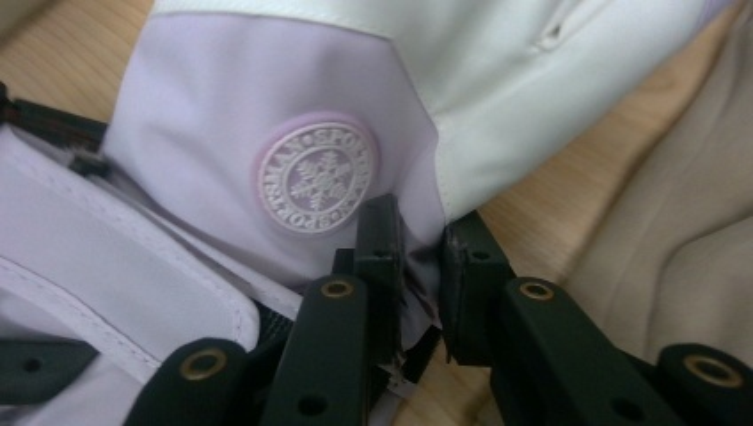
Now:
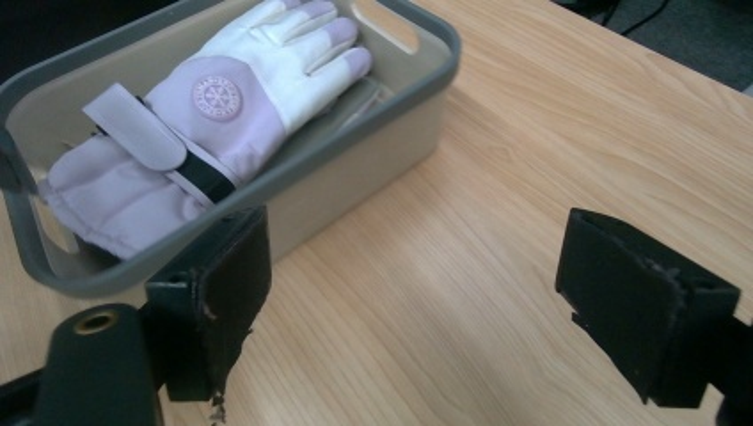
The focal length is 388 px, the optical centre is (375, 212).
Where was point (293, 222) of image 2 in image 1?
out of view
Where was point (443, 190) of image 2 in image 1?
out of view
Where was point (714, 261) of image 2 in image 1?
out of view
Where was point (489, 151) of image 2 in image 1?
out of view
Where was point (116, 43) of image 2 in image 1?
out of view
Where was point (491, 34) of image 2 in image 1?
out of view
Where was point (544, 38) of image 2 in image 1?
out of view
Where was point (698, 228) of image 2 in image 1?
out of view
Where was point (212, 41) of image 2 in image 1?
out of view
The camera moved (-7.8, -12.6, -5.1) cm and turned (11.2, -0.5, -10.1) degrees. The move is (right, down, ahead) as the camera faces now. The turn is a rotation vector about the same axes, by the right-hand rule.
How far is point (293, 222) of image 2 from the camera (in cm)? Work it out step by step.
In image 1: out of view, so can't triangulate
Depth ≈ 24.2 cm
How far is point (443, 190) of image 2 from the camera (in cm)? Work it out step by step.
In image 1: out of view, so can't triangulate
Depth ≈ 28.8 cm
